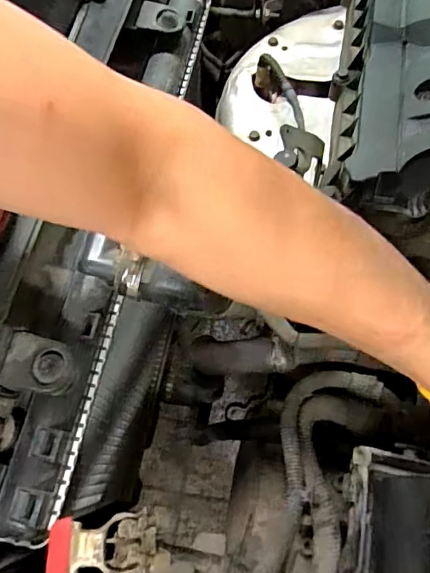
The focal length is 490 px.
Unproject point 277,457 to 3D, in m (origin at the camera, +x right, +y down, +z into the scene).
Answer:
(0.070, 0.184, 0.561)

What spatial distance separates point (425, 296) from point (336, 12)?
17.40 inches

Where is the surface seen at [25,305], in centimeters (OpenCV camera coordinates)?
(-15.8, 1.3, 41.9)

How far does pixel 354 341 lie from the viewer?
1.011 feet

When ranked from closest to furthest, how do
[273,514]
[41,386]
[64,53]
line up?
[64,53]
[41,386]
[273,514]

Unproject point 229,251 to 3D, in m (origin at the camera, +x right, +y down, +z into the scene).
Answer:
(0.008, -0.020, 0.254)

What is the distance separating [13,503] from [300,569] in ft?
1.030

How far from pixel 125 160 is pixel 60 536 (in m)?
0.207

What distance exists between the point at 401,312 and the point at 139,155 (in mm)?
174

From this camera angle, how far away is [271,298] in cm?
28.2

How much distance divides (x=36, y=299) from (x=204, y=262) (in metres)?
0.215

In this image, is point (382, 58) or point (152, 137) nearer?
point (152, 137)

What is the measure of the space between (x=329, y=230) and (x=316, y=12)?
46.3 centimetres

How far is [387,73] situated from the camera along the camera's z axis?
0.381m

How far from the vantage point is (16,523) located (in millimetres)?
345

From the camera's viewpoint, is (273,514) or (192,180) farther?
(273,514)

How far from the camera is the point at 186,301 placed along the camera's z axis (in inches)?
15.76

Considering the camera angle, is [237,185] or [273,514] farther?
[273,514]

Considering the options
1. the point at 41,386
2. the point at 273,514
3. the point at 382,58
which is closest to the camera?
the point at 41,386

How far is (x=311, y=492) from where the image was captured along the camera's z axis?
44.4cm

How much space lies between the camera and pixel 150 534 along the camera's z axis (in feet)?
0.870

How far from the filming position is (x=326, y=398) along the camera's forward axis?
50.4 centimetres

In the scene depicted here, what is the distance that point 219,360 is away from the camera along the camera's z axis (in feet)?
1.847
